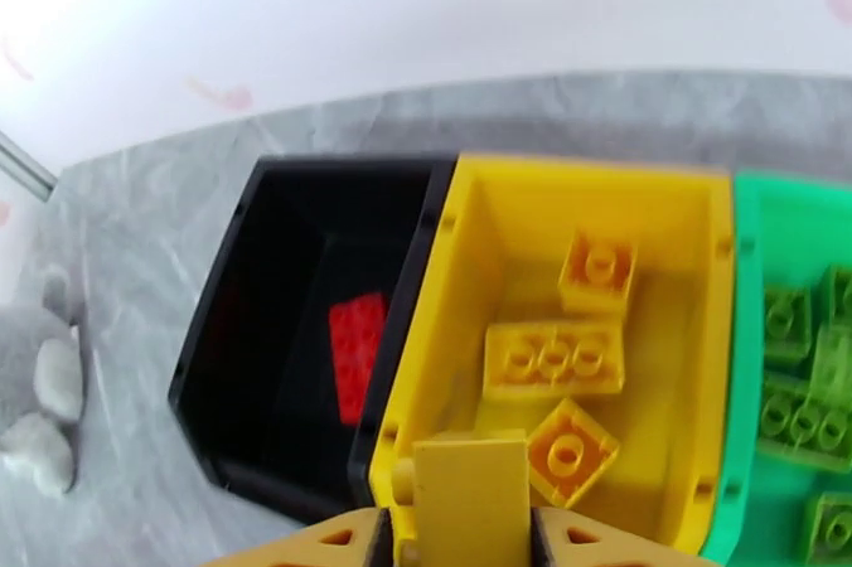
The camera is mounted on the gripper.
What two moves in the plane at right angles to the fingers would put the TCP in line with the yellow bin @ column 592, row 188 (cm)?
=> 5.5 to the right; 1.5 up
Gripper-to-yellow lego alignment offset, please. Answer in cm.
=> 0.0 to the right; 1.4 up
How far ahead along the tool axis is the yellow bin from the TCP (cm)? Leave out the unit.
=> 14.9
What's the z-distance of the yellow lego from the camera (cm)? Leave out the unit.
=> 8.2
